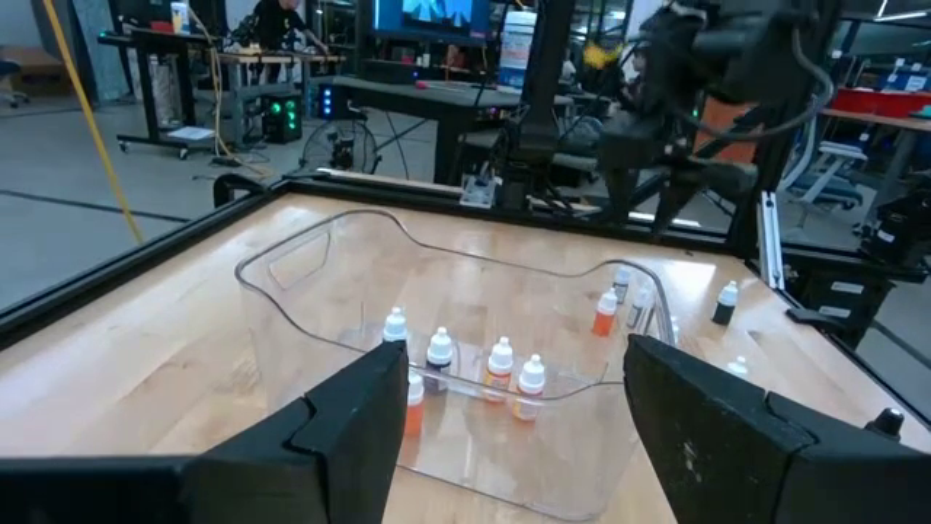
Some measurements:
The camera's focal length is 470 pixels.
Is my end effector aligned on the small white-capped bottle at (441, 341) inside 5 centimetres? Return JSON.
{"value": false}
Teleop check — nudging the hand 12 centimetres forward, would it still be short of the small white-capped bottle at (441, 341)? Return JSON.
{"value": true}
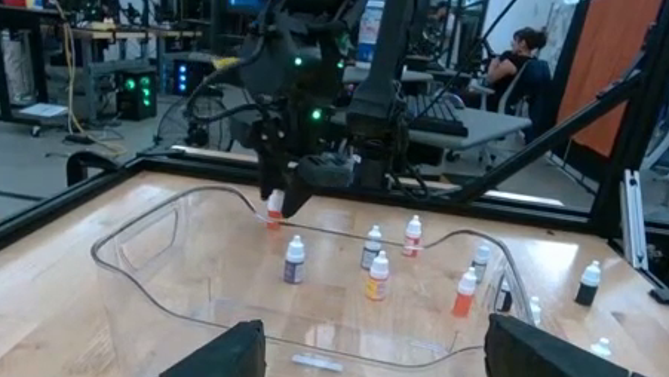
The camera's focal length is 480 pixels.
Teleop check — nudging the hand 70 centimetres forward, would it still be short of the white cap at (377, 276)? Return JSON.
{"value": false}
